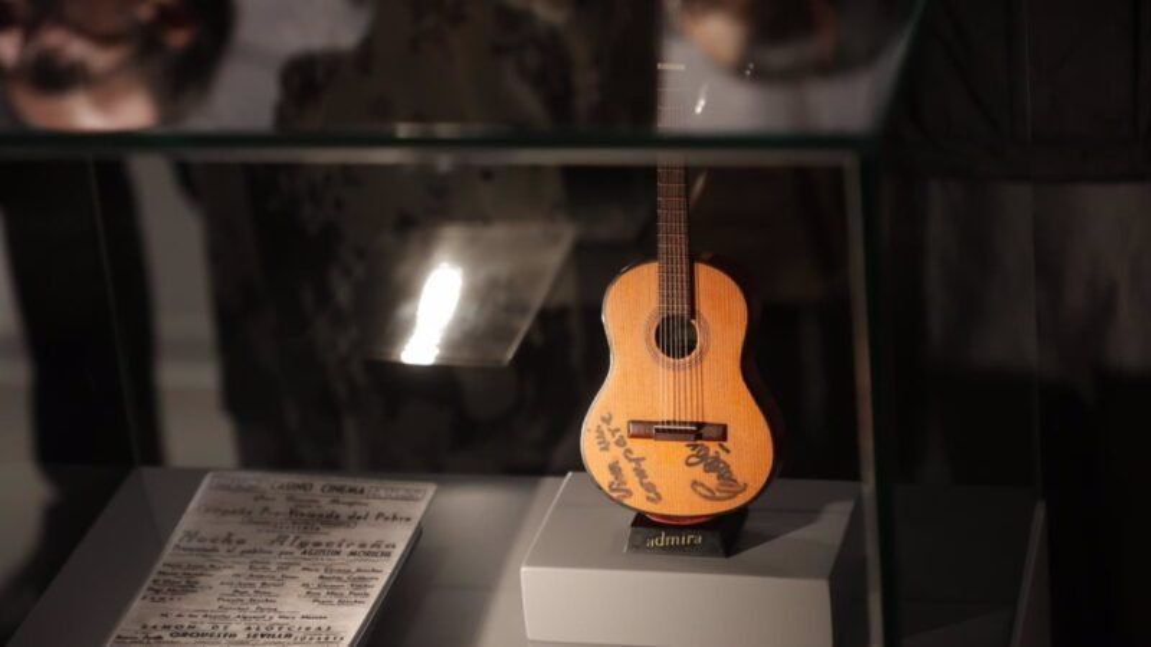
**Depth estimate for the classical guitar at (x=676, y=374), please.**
~1.33m

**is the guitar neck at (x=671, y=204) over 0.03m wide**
No

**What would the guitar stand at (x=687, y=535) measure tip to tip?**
~0.06m

